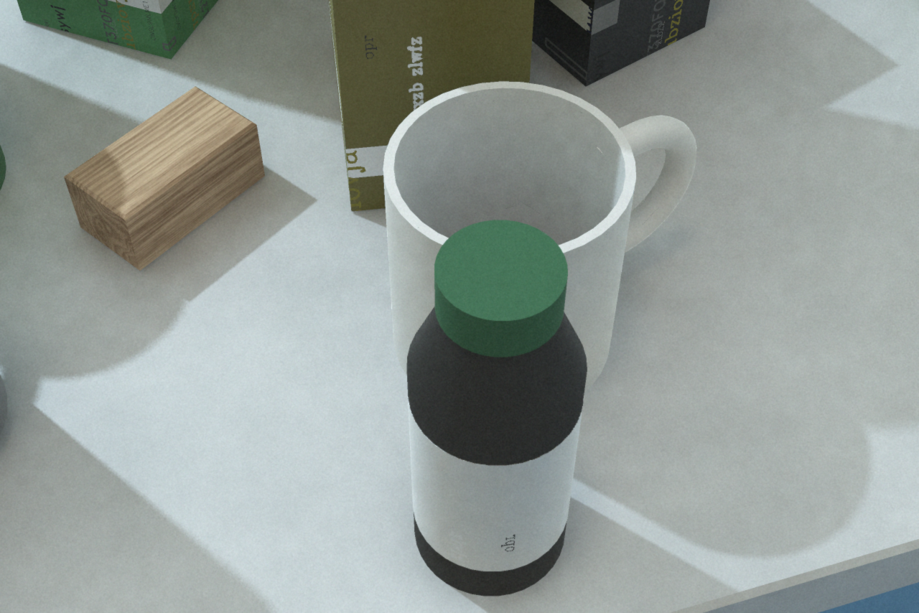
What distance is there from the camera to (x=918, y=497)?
385mm

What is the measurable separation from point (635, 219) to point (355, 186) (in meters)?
0.098

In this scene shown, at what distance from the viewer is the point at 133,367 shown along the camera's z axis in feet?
1.359

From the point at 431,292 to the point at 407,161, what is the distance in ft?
0.145

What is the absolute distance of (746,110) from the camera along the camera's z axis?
1.615 ft

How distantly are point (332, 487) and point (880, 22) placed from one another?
0.305 m

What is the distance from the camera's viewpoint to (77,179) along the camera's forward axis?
429 millimetres

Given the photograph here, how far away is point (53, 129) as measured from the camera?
1.589ft

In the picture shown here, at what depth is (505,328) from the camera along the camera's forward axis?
0.919 ft

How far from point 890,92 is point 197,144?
265mm

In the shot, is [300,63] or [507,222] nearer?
[507,222]

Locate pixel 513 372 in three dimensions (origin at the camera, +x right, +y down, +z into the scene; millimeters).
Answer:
(12, 15, 292)

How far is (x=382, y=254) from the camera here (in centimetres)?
44.5

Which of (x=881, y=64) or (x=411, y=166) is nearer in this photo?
(x=411, y=166)

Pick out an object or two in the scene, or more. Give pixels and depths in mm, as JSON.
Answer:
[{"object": "block", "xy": [166, 176], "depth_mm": 430}]

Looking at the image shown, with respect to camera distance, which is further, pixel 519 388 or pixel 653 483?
pixel 653 483

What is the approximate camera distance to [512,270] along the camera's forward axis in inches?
11.31

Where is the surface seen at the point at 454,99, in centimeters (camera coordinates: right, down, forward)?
(-0.2, -6.2, 38.3)
